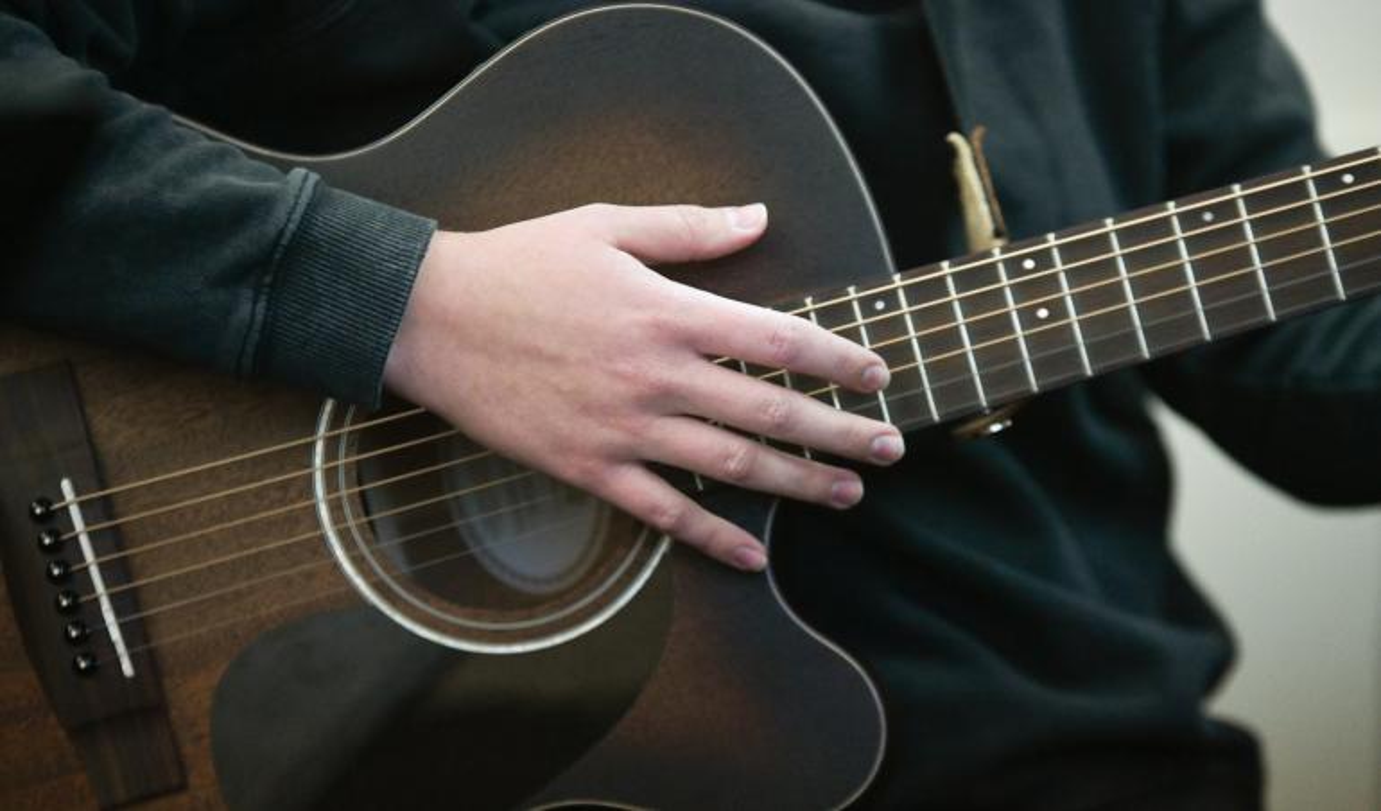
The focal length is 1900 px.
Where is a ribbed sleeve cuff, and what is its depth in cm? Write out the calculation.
Position in the image: (341, 293)
Opposite edges: (311, 386), (370, 200)
Apparent size = sqrt((370 - 311)**2 + (386 - 200)**2) = 195 px
True size ~ 6.3 cm
Depth = focal length * true size / apparent size = 1900 * 6.3 / 195 = 61.4 cm
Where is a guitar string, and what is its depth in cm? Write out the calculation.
Position in the image: (807, 309)
Opposite edges: (54, 506), (1372, 156)
Apparent size = sqrt((1372 - 54)**2 + (506 - 156)**2) = 1364 px
True size ~ 45.1 cm
Depth = focal length * true size / apparent size = 1900 * 45.1 / 1364 = 62.8 cm
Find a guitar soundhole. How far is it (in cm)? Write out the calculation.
Position in the image: (469, 533)
Opposite edges: (318, 469), (623, 601)
Apparent size = sqrt((623 - 318)**2 + (601 - 469)**2) = 332 px
True size ~ 11.4 cm
Depth = focal length * true size / apparent size = 1900 * 11.4 / 332 = 65.2 cm
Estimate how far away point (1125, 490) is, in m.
0.731
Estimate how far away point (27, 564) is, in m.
0.634
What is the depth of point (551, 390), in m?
0.623
